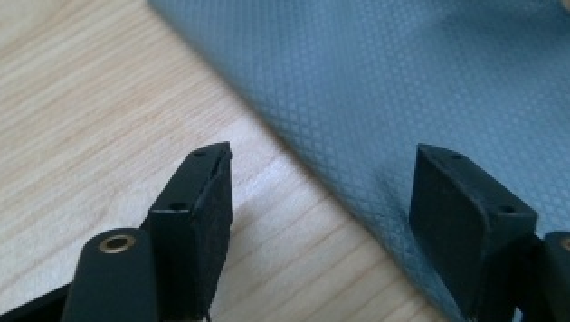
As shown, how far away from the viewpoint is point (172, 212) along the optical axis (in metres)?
0.068

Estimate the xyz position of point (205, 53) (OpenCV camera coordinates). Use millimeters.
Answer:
(-28, -38, 139)

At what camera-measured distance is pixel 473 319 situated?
0.072 meters

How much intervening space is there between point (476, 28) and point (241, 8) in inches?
3.42

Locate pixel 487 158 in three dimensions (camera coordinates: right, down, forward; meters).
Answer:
(0.061, -0.001, 0.118)

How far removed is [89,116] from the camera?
13.0 cm

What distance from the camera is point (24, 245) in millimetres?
111

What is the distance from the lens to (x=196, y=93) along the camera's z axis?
0.134 metres

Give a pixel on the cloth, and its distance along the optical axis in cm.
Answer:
(444,51), 13.7 cm

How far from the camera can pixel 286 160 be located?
12.2cm

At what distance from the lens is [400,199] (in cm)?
11.1

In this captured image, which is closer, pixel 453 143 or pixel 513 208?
pixel 513 208

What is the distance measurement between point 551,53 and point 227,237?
0.412ft

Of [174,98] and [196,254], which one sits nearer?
[196,254]

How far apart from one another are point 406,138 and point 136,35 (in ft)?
0.341

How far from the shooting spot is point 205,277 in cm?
7.4

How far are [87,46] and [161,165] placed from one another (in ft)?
0.197

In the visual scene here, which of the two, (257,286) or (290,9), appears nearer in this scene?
(257,286)
